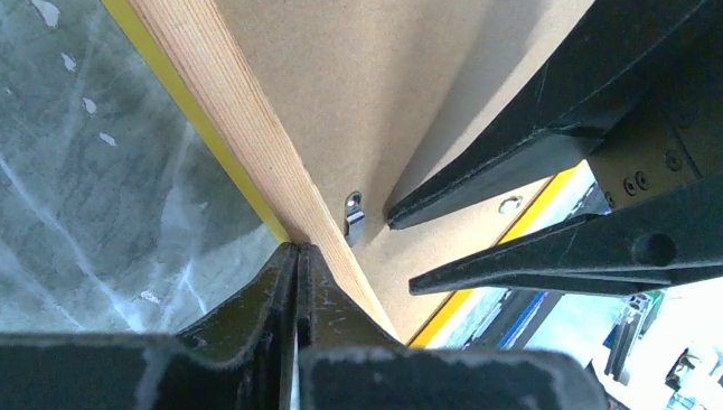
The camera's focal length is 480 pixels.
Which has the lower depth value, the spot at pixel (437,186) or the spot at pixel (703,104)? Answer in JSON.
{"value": "spot at pixel (703,104)"}
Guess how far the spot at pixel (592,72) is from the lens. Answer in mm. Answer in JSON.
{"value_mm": 129}
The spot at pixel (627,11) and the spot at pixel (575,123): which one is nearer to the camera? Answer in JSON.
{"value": "spot at pixel (627,11)"}
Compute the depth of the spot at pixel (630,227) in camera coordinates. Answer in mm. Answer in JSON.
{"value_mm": 124}
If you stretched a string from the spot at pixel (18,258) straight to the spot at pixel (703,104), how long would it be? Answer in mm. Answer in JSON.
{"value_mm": 172}
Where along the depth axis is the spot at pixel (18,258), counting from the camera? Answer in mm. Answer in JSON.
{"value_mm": 106}
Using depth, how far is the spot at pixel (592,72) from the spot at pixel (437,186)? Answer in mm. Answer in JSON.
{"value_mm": 57}
